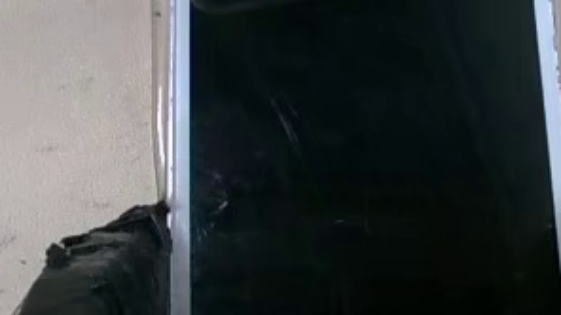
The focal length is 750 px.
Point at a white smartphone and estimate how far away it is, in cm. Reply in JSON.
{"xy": [362, 154], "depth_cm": 10.1}
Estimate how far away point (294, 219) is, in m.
0.10
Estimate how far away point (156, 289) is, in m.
0.09
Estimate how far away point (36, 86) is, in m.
0.11
